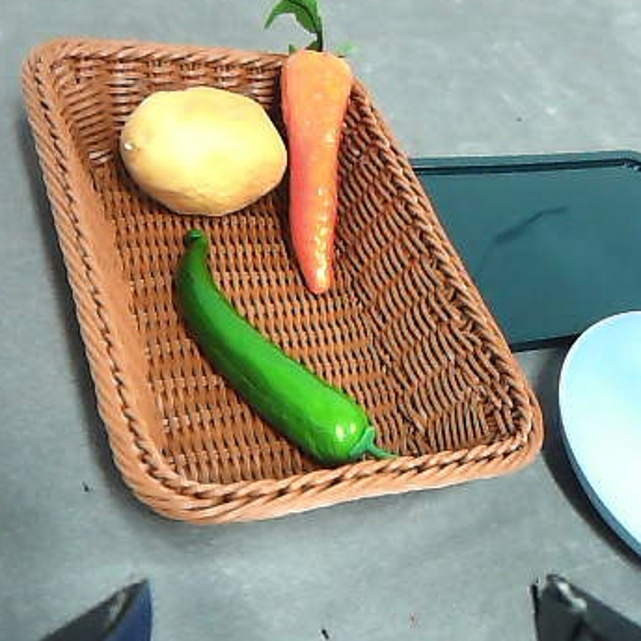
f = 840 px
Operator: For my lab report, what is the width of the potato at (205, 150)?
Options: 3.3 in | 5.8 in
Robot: 3.3 in
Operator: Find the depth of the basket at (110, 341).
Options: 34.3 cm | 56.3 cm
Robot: 34.3 cm
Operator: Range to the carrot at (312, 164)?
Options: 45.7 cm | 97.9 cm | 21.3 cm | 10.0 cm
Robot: 45.7 cm
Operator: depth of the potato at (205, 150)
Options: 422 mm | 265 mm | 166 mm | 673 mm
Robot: 422 mm
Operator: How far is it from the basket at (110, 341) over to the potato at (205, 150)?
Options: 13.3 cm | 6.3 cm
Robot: 13.3 cm
